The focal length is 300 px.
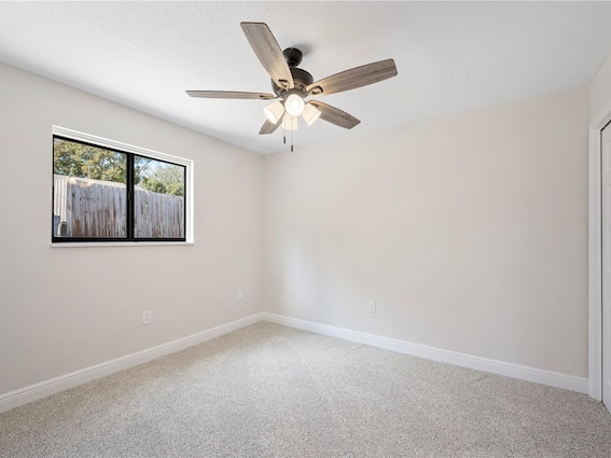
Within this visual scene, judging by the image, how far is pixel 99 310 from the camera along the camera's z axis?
98.4 inches

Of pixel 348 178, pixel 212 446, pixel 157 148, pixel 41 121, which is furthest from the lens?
pixel 348 178

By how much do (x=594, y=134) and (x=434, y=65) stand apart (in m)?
1.32

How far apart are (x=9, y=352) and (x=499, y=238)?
389 cm

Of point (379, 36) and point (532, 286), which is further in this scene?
point (532, 286)

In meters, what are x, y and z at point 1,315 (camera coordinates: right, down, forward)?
(-2.07, 0.59, 1.99)

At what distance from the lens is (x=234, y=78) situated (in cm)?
219

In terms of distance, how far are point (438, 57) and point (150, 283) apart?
3.06 metres

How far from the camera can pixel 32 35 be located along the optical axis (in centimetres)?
173

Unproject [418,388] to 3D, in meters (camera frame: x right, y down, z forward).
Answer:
(0.89, 1.26, 2.35)

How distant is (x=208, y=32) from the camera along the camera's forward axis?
1.72 meters

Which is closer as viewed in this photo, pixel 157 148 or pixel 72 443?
pixel 72 443

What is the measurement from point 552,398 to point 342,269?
207cm

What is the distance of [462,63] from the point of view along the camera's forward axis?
6.61 ft

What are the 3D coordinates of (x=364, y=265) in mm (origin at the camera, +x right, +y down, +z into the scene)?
(674, 417, 3378)

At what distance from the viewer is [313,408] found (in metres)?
2.06

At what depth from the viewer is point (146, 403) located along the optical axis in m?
2.10

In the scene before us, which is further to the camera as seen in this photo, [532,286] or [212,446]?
[532,286]

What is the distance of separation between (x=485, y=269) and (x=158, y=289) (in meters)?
3.11

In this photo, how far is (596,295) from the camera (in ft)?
7.13

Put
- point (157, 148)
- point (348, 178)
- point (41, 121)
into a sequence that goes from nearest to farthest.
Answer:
point (41, 121)
point (157, 148)
point (348, 178)

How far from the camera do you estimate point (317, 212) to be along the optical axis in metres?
3.75

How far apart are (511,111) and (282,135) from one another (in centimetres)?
221
